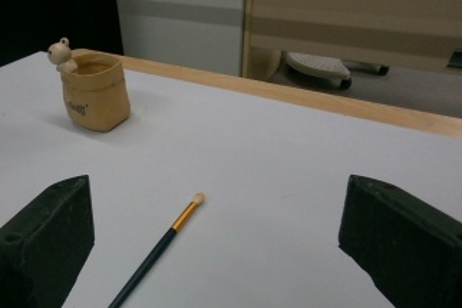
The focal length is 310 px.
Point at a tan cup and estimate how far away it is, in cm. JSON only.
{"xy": [95, 95], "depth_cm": 35.9}
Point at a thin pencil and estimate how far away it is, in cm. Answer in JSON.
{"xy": [165, 241], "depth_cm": 25.1}
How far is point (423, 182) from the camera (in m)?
0.294
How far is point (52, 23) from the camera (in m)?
1.290
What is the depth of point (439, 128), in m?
0.401
